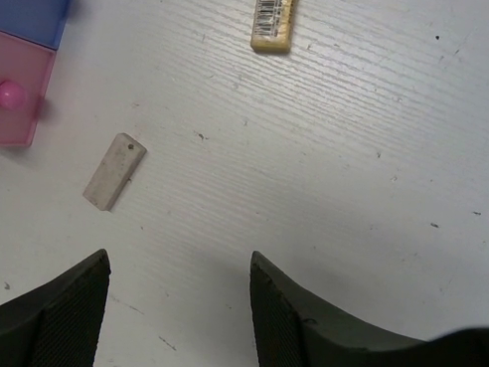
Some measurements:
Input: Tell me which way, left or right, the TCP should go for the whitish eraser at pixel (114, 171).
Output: left
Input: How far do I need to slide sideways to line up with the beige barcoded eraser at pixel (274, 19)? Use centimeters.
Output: right: 5.1
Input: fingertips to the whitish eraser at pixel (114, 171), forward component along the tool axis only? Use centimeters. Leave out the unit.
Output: 11.2
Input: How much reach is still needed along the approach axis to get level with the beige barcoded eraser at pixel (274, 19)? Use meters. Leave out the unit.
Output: 0.145
